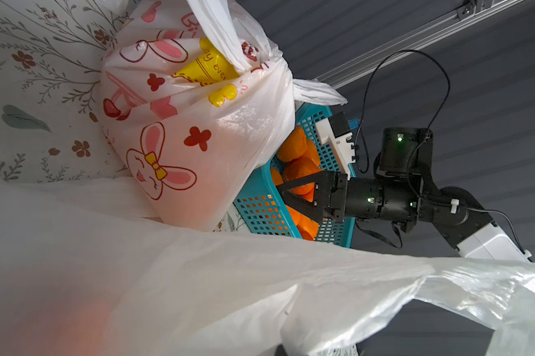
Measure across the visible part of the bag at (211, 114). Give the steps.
True span ≈ 20.0 cm
Endpoints: (126, 24), (259, 165)
Span in the image = √((259 - 126)² + (165 - 24)²) = 194 px
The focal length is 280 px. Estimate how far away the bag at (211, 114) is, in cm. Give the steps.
Depth = focal length · true span / span in the image = 280 · 20.0 / 194 = 28.9 cm
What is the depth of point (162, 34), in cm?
28.8
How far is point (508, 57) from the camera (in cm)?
60.8
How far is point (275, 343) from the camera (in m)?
0.10
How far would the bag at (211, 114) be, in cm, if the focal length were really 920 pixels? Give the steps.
Depth = focal length · true span / span in the image = 920 · 20.0 / 194 = 94.8 cm
